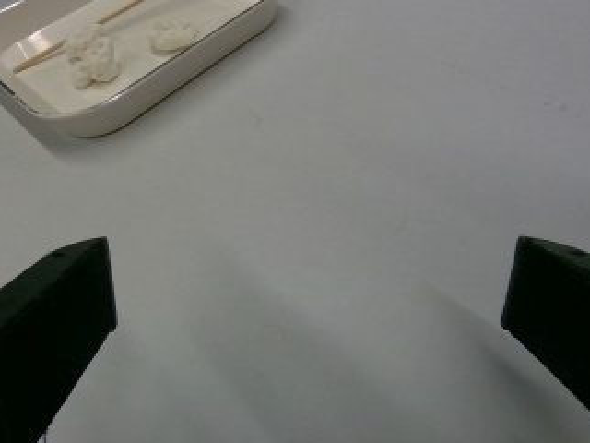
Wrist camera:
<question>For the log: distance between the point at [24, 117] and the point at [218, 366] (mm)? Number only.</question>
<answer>173</answer>
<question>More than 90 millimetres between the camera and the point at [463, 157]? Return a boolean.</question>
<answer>true</answer>
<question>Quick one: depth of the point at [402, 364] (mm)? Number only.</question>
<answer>107</answer>
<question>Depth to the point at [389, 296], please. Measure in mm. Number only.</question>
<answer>119</answer>
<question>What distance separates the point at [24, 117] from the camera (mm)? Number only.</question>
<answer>197</answer>
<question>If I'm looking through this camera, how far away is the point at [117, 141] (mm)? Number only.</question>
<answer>176</answer>
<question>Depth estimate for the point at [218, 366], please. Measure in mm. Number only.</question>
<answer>111</answer>
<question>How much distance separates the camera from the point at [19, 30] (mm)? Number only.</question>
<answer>242</answer>
